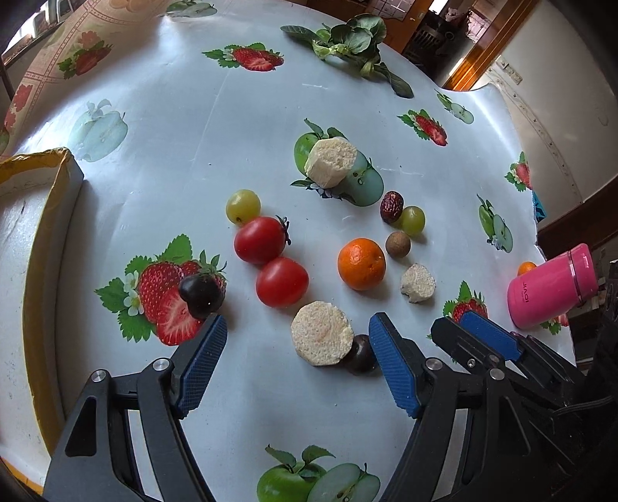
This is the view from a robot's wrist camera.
What distance separates the point at column 283, row 336 from the point at column 344, row 279?
1) 2.7 cm
2) 5.6 cm
2
What distance separates the point at column 136, row 185 from the camera?
1) 15.3 cm
2) 7.6 cm
1
What's the z-distance of the point at column 344, row 279 from the camera?
1) 9.5 cm
2) 27.3 cm
3) 16.1 cm
3
Which has the lower depth value, the point at column 283, row 336 or the point at column 302, row 115?
1) the point at column 283, row 336
2) the point at column 302, row 115
1
Please determine whether the point at column 443, row 230 is closer to the camera than the point at column 122, row 365.
1) Yes
2) No
2
